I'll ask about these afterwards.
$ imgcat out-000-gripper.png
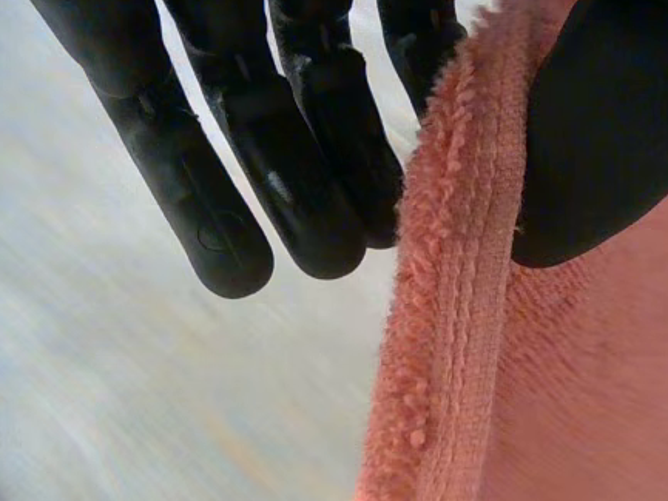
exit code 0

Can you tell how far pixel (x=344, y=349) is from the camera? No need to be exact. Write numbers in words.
twenty-four inches
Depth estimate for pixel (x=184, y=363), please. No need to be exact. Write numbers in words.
twenty-five inches
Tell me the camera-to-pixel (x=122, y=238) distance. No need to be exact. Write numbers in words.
twenty-nine inches
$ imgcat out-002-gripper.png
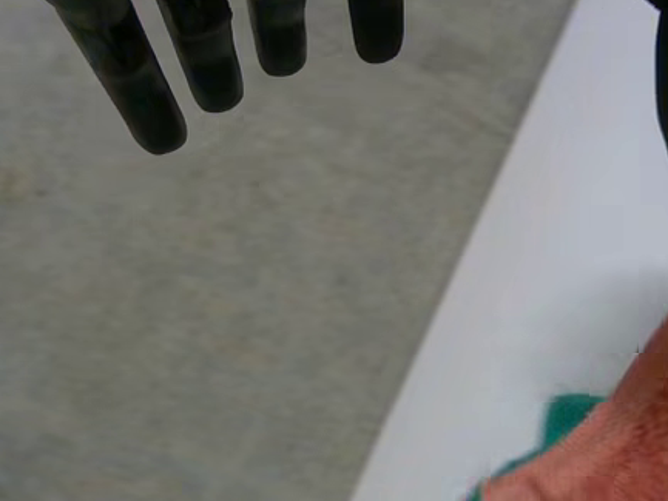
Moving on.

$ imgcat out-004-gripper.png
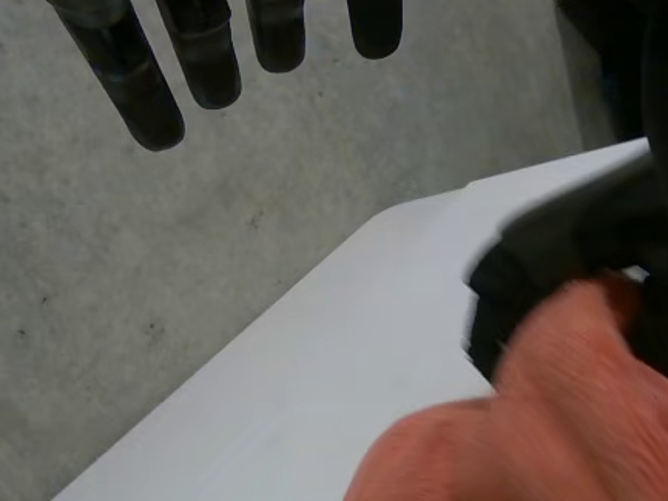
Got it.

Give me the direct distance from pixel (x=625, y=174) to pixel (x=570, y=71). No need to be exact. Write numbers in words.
sixty-two inches
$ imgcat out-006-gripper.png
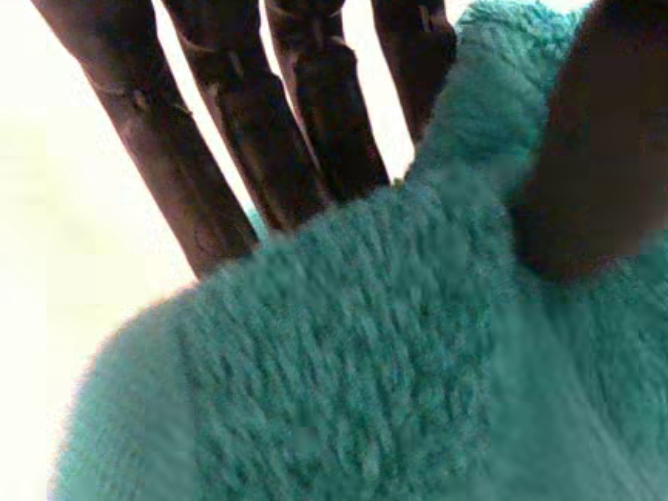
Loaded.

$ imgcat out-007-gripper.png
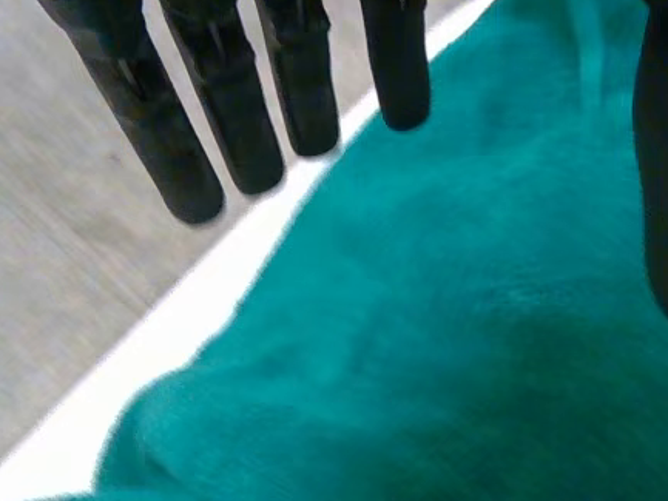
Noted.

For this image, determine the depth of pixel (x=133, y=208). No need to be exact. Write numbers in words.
twenty-nine inches
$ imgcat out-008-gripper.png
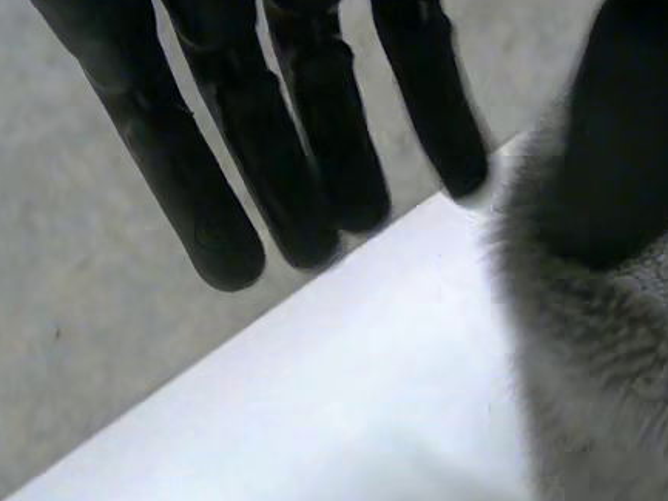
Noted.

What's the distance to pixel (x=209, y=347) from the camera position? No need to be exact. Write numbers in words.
twenty-five inches
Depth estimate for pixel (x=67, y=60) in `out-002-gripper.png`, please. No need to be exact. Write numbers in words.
twenty-two inches
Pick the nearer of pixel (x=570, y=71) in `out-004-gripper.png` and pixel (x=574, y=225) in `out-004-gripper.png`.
pixel (x=574, y=225) in `out-004-gripper.png`
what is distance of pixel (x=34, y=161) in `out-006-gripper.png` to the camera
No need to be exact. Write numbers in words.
twenty-five inches
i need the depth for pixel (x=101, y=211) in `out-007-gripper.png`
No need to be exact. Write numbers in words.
twenty-eight inches
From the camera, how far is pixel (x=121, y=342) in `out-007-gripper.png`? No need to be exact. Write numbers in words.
twenty-eight inches
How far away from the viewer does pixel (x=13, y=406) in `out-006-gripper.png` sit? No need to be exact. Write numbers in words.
twenty-three inches
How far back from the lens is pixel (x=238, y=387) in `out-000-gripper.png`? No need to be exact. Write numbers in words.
twenty-four inches
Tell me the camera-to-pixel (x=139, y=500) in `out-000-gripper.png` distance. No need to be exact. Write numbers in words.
twenty-four inches
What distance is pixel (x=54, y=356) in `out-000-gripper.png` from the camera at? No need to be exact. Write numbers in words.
twenty-seven inches
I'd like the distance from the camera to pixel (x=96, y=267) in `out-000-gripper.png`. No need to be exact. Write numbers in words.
twenty-nine inches
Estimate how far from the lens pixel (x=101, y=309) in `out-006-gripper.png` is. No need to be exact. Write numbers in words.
twenty-five inches
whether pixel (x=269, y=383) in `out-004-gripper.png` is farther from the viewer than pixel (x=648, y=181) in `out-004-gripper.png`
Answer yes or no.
yes
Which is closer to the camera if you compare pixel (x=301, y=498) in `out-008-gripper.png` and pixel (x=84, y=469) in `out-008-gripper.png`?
pixel (x=301, y=498) in `out-008-gripper.png`
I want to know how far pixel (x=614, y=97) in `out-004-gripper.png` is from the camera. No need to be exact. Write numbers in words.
sixty-nine inches
